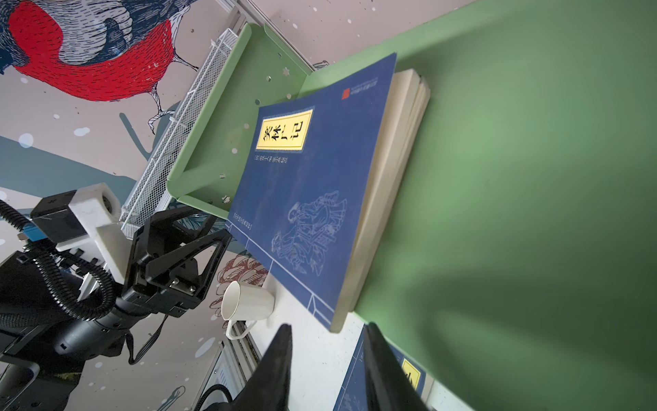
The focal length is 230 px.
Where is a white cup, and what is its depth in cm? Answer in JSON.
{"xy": [247, 304], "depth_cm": 54.8}
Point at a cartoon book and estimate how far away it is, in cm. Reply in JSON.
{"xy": [316, 194], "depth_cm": 14.5}
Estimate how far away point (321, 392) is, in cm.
42.6
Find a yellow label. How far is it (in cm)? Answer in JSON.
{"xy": [284, 130], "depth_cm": 20.2}
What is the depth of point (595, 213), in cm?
7.7
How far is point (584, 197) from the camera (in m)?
0.080
